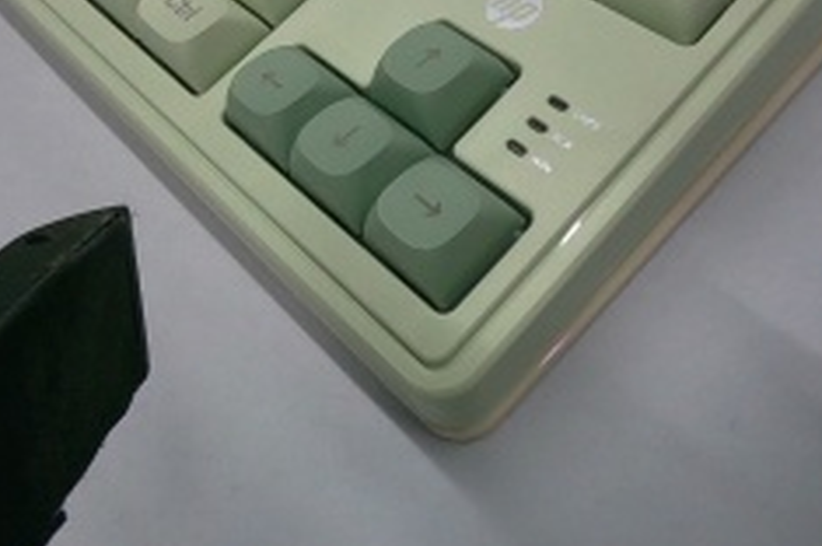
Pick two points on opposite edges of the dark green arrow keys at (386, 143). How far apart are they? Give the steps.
True span: about 3.6 cm
Edge pixels: (328, 210), (476, 42)
Span in the image = sqrt((476 - 328)^2 + (210 - 42)^2) = 224 px
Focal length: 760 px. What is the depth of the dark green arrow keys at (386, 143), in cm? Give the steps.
Distance from the camera = focal length * true span / span in the image = 760 * 3.6 / 224 = 12.2 cm
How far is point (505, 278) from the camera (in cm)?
10.9
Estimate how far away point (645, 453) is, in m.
0.114
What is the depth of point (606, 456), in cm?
11.5
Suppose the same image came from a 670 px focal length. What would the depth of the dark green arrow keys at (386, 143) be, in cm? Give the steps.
Distance from the camera = focal length * true span / span in the image = 670 * 3.6 / 224 = 10.8 cm
